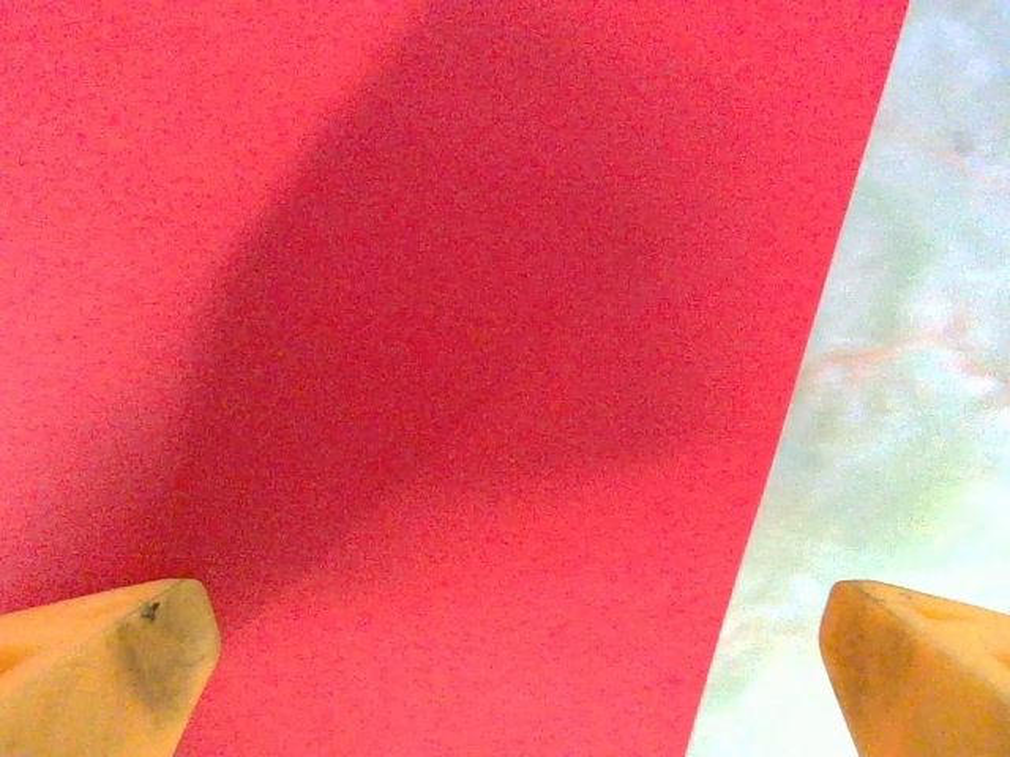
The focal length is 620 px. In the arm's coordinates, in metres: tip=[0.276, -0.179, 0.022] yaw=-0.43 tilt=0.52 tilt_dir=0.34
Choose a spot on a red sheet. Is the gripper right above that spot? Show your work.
Red sheet: at (407, 306)
Going straight down, the gripper lands at: (485, 541)
Gap right in the picture ≈ -0.013 m
Gap up in the picture ≈ 0.039 m
Picture right, in the arm's axes = (cos(yaw), sin(yaw)) = (cos(-0.43), sin(-0.43)) = (0.909, -0.417)
Picture up, in the arm's axes = (-sin(yaw), cos(yaw)) = (0.417, 0.909)
Move = gap right × picture right + gap up × picture up = -0.013 × (0.909, -0.417) + 0.039 × (0.417, 0.909) = (0.004, 0.041) m
Target = tip + move = (0.276, -0.179) + (0.004, 0.041) = (0.280, -0.138) m
Distance to move = √(0.004² + 0.041²) = 0.041 m
Lined up (within 0.02 m)? 0.041 ≥ 0.02, so no
